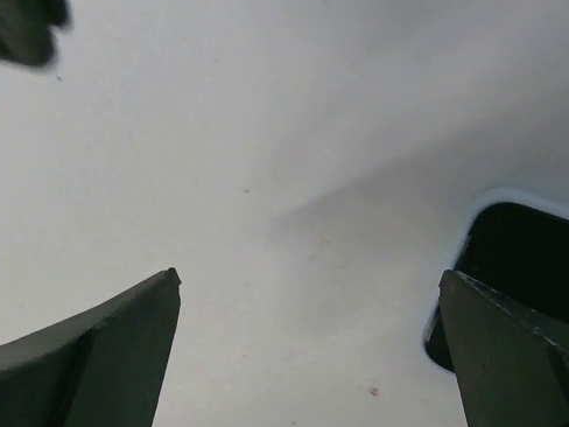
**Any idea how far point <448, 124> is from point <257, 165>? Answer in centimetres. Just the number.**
8.1

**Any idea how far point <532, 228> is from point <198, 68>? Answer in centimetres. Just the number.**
14.9

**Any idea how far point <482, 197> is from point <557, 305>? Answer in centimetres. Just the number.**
4.7

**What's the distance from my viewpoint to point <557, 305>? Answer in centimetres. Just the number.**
15.6

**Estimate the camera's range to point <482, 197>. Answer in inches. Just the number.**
6.4

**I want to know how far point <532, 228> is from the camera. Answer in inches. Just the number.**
6.1

